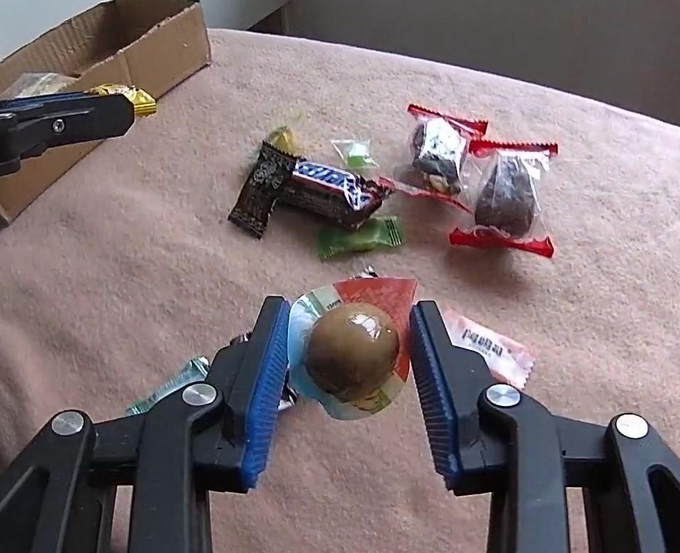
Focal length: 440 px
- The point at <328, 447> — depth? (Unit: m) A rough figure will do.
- 0.18 m.
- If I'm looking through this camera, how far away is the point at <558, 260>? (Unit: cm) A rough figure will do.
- 22 cm.
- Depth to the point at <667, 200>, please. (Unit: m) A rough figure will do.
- 0.24 m.
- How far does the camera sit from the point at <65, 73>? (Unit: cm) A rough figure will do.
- 38 cm.
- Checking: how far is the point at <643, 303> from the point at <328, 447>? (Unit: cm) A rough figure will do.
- 18 cm.
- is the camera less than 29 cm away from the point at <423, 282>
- Yes.
